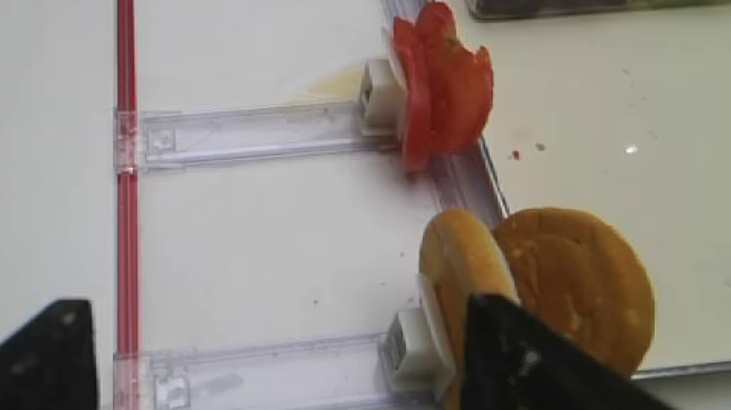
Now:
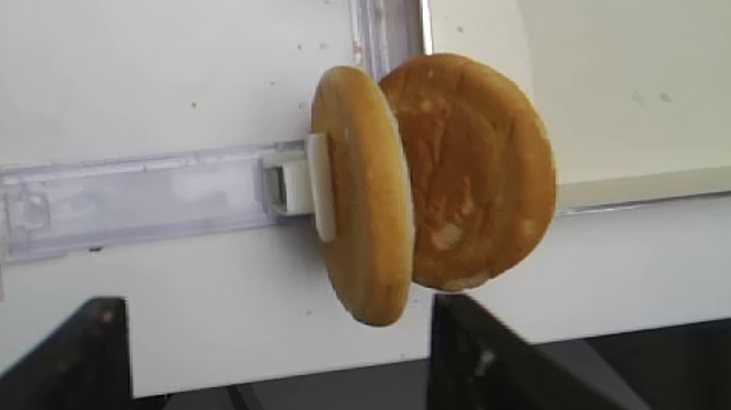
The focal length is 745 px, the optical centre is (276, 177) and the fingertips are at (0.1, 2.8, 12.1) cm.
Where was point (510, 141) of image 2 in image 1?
[594, 247]
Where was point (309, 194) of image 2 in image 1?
[425, 332]
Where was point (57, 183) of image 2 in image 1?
[197, 369]
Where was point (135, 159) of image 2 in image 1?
[266, 347]
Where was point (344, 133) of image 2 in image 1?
[444, 253]
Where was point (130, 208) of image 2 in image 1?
[262, 391]
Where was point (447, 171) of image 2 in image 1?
[549, 297]
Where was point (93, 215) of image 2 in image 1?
[229, 398]
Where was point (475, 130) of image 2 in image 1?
[562, 251]
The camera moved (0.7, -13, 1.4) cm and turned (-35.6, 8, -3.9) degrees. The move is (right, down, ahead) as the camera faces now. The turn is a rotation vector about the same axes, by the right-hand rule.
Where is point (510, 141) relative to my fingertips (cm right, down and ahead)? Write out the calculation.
Same point in image 1: (594, 247)
Lens distortion: small
Without the rotation = (594, 247) rotated by (35.6, -8, 3.9) degrees = (520, -226)
Parallax in y = -226 − 141 = -367 px
Pixels from centre = -226 − 177 = -403 px
Depth = (focal length × move down − pixels from centre × move ahead) ÷ parallax = (745 × (-13) − (-403) × 1.4) ÷ (-367) = (-9685 − (-564.2)) ÷ (-367) = -9120.8 ÷ (-367) = 24.9 cm
Right of the camera = (x − centre x) × depth ÷ focal length = (510 − 276) × 24.9 ÷ 745 = 7.8 cm
Down from the camera = (y − centre y) × depth ÷ focal length = (141 − 177) × 24.9 ÷ 745 = -1.2 cm
Offset = (right, down, depth) − fingertips = (7.8, -1.2, 24.9) − (0.1, 2.8, 12.1) = (7.7, -4.0, 12.8) cm
Between the fingers? no
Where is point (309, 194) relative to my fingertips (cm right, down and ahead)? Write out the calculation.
Same point in image 1: (425, 332)
Lens distortion: small
Without the rotation = (425, 332) rotated by (35.6, -8, 3.9) degrees = (327, -144)
Parallax in y = -144 − 194 = -338 px
Pixels from centre = -144 − 177 = -321 px
Depth = (focal length × move down − pixels from centre × move ahead) ÷ parallax = (745 × (-13) − (-321) × 1.4) ÷ (-338) = (-9685 − (-449.4)) ÷ (-338) = -9235.6 ÷ (-338) = 27.3 cm
Right of the camera = (x − centre x) × depth ÷ focal length = (309 − 276) × 27.3 ÷ 745 = 1.2 cm
Down from the camera = (y − centre y) × depth ÷ focal length = (194 − 177) × 27.3 ÷ 745 = 0.6 cm
Offset = (right, down, depth) − fingertips = (1.2, 0.6, 27.3) − (0.1, 2.8, 12.1) = (1.1, -2.2, 15.2) cm
Between the fingers? no
